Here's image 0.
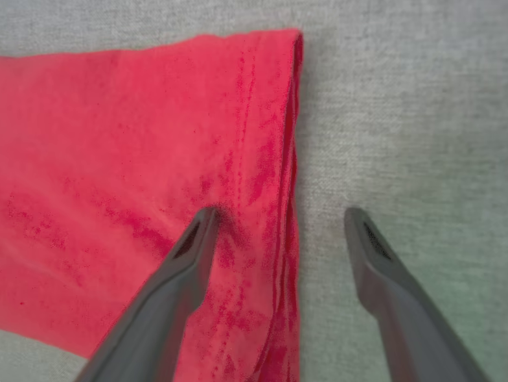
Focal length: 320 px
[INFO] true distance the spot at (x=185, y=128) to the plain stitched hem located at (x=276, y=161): 0.038 m
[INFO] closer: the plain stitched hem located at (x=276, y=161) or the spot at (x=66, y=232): the plain stitched hem located at (x=276, y=161)
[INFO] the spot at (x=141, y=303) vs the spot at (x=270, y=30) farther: the spot at (x=270, y=30)
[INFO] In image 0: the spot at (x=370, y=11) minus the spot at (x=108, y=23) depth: -0.037 m
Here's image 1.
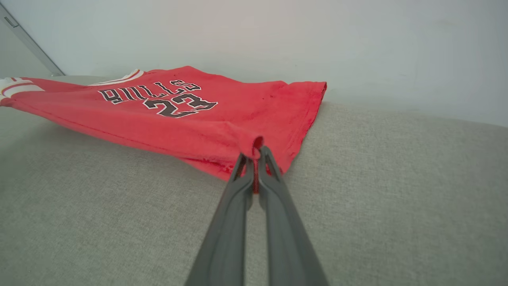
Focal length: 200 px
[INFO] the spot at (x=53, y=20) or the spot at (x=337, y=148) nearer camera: the spot at (x=337, y=148)
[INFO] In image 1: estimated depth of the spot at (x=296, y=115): 0.268 m
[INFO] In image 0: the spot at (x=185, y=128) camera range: 0.117 m
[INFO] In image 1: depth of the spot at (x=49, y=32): 0.611 m
